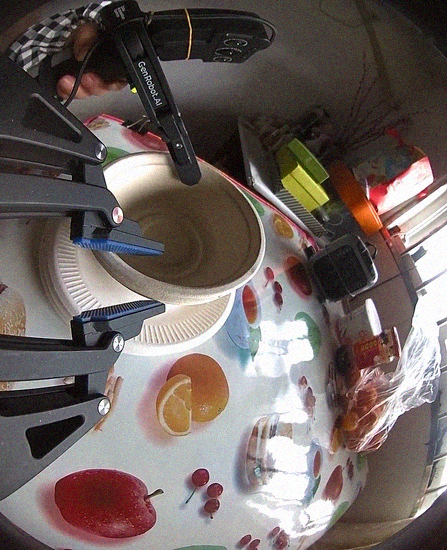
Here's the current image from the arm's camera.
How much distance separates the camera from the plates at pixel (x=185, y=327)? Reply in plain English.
About 0.163 m from the camera.
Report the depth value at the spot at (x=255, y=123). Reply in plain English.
The camera is 0.867 m from the spot at (x=255, y=123).
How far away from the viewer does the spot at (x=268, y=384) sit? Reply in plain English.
The depth is 0.219 m.
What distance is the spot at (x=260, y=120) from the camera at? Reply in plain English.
Its depth is about 0.860 m.
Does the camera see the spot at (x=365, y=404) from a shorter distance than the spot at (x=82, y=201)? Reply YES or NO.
NO.
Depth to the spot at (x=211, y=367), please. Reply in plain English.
Depth: 0.188 m.
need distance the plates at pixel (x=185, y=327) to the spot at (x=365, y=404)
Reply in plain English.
Somewhere around 0.385 m.
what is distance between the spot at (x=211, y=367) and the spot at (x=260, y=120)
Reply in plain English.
Roughly 1.136 m in a straight line.
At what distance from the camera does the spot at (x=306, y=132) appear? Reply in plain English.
Approximately 0.831 m.
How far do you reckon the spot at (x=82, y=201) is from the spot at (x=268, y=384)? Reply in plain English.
0.248 m or so.
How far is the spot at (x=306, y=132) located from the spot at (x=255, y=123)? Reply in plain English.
About 0.267 m, straight-line.
